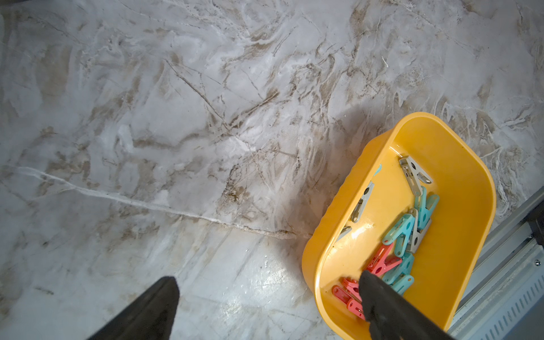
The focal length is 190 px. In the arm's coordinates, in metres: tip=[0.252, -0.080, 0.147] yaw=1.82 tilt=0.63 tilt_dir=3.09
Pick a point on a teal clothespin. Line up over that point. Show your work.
Teal clothespin: at (401, 231)
Spot straight below the gripper: (245, 235)
Gap right in the picture ≈ 0.208 m
Gap up in the picture ≈ -0.001 m
Picture right, in the arm's axes = (cos(yaw), sin(yaw)) = (cos(1.82), sin(1.82)) = (-0.247, 0.969)
Picture up, in the arm's axes = (-sin(yaw), cos(yaw)) = (-0.969, -0.247)
Move = gap right * picture right + gap up * picture up = 0.208 * (-0.247, 0.969) + (-0.001) * (-0.969, -0.247) = (-0.050, 0.202) m
Goal = tip + move = (0.252, -0.080) + (-0.050, 0.202) = (0.202, 0.122) m
Length of the move = sqrt((-0.050)^2 + 0.202^2) = 0.208 m
Lined up before moving (within 0.02 m)? 0.208 >= 0.02, so no
